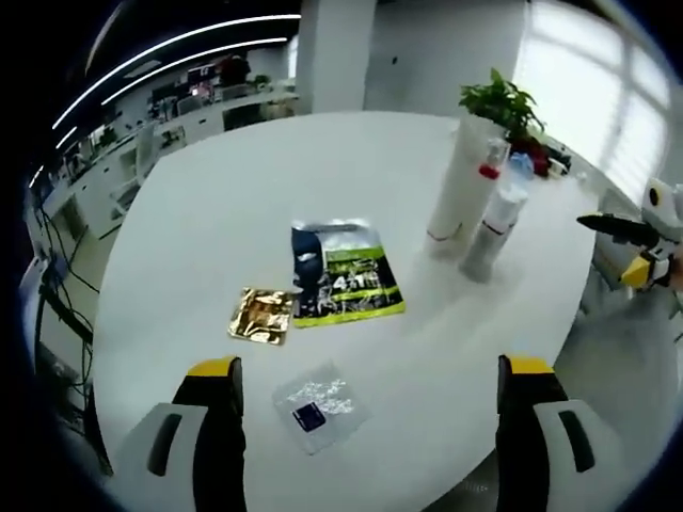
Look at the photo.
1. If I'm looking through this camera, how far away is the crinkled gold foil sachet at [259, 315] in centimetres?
Maybe 21.5 cm.
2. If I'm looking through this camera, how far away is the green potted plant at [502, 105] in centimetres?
Maybe 64.4 cm.
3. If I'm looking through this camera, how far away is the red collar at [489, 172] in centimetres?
Maybe 22.2 cm.
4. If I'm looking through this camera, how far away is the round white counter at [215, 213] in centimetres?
Maybe 32.3 cm.
